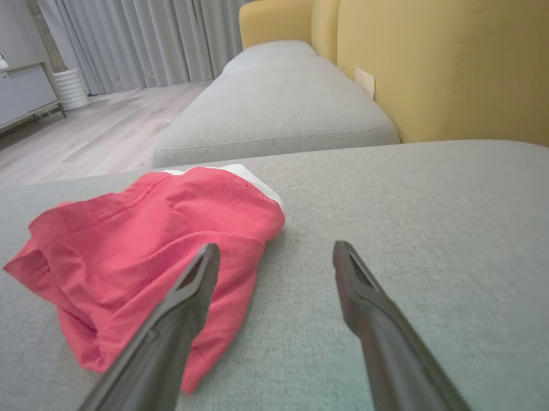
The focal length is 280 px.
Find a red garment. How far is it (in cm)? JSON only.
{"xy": [104, 257], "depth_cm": 18.3}
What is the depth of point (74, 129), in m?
2.217
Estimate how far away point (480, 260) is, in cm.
20.1
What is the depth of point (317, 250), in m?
0.222
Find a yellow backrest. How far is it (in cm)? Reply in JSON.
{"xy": [493, 69], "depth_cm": 43.0}
